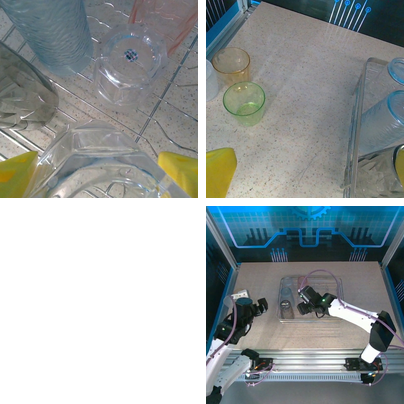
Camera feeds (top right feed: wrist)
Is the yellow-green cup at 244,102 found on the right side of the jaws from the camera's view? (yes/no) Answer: No
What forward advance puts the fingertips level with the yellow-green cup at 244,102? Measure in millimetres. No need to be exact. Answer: Still 248 mm.
